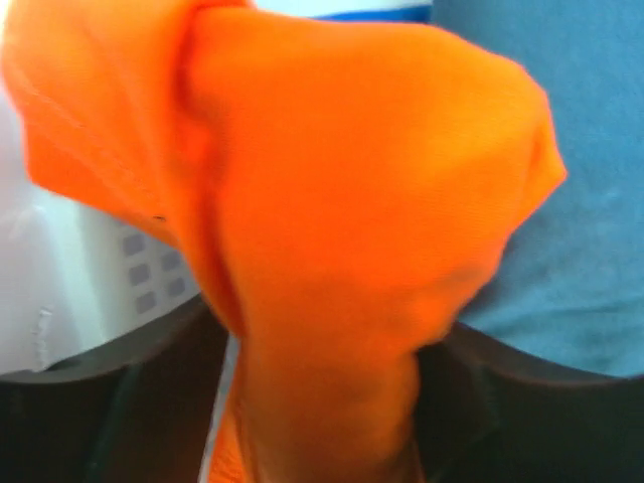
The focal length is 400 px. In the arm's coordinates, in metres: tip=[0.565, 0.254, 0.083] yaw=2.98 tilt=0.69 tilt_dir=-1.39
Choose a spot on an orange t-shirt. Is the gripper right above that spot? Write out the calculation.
Orange t-shirt: pixel (342, 201)
Spot straight below the gripper: (310, 292)
Error right in the image ~ 0.024 m
Error up in the image ~ 0.043 m
Image right, in the arm's axes = (cos(yaw), sin(yaw)) = (cos(2.98), sin(2.98)) = (-0.987, 0.161)
Image up, in the arm's axes = (-sin(yaw), cos(yaw)) = (-0.161, -0.987)
Move = error right * image right + error up * image up = 0.024 * (-0.987, 0.161) + 0.043 * (-0.161, -0.987) = (-0.031, -0.039) m
New position = tip + move = (0.565, 0.254) + (-0.031, -0.039) = (0.534, 0.215) m
Length of the move = sqrt((-0.031)**2 + (-0.039)**2) = 0.050 m
Lined up (within 0.02 m)? 0.050 >= 0.02, so no
